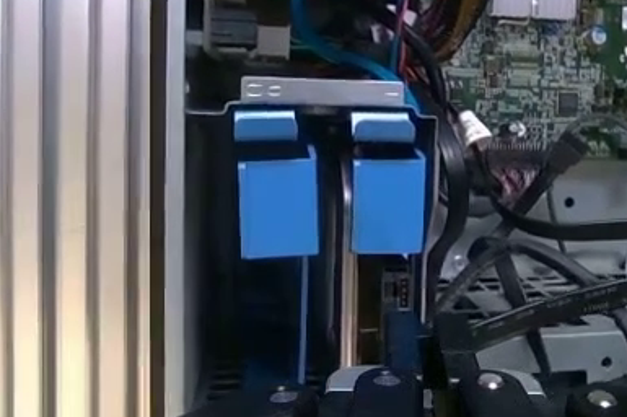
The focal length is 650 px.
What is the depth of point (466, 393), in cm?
11.3
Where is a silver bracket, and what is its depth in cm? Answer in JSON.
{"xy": [329, 87], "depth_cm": 17.1}
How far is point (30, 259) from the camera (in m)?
0.307
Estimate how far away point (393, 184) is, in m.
0.176
